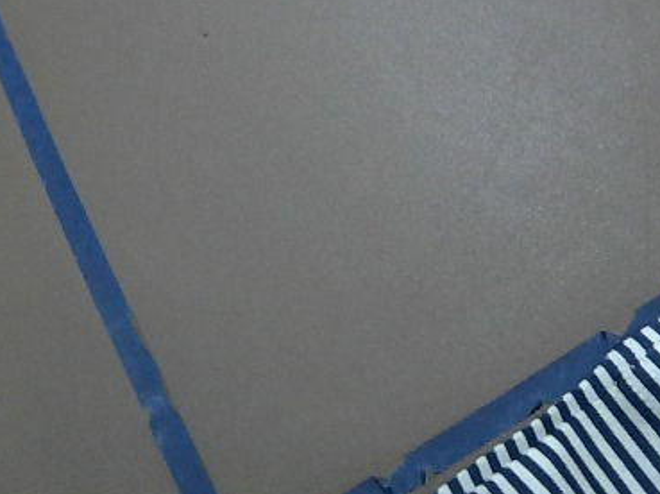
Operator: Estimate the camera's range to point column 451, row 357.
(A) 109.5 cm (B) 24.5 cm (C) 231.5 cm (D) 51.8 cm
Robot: (B)
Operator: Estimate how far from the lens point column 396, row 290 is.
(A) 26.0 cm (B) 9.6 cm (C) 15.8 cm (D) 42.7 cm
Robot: (A)
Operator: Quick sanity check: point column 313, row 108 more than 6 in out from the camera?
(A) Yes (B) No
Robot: (A)
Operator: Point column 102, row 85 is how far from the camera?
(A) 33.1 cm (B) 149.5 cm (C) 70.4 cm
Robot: (A)
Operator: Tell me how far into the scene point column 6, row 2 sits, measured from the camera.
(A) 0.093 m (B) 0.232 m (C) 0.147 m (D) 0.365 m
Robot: (D)
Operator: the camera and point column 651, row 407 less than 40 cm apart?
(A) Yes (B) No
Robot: (A)
